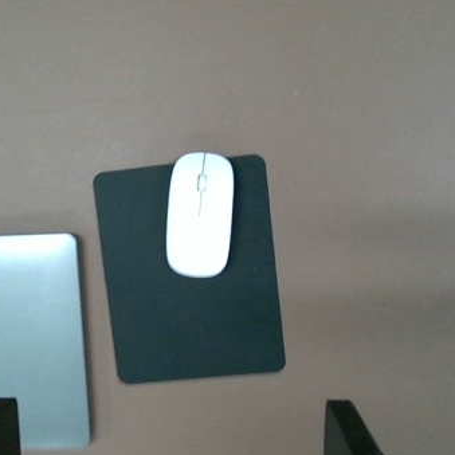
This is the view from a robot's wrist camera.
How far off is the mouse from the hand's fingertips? From the end effector fingertips to the mouse it is 318 millimetres.
